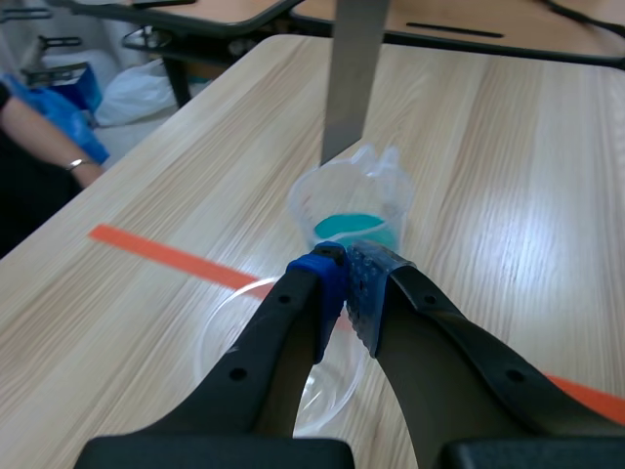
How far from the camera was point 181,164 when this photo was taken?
48.1 cm

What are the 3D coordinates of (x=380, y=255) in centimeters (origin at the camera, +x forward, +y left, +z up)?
(9.2, -1.5, -0.3)

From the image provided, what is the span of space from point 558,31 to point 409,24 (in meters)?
0.253

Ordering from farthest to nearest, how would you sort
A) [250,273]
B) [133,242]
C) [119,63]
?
[119,63]
[133,242]
[250,273]

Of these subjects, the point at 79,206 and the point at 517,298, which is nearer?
the point at 517,298

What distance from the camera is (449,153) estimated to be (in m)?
0.458

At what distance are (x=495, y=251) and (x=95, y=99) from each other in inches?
88.87

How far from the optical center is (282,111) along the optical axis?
0.547 m

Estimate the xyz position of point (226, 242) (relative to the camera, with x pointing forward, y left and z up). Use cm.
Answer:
(38.8, 9.0, 0.0)

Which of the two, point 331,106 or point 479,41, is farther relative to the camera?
point 479,41

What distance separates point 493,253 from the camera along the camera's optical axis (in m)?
0.355

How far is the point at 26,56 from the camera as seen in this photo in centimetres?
186.9

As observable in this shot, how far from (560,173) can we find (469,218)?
13.2 centimetres

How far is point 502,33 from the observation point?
0.661 meters

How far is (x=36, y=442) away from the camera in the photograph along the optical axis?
0.274 m

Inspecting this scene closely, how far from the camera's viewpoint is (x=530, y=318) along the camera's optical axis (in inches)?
12.19

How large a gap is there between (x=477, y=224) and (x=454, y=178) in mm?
71

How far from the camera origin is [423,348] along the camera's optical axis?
2.83 inches

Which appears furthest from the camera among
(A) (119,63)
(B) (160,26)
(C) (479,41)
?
(A) (119,63)

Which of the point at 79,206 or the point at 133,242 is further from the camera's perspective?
the point at 79,206

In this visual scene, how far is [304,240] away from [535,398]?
13.17 inches

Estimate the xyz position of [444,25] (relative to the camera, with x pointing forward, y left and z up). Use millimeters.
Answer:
(704, -239, 402)

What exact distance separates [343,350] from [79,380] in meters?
0.212
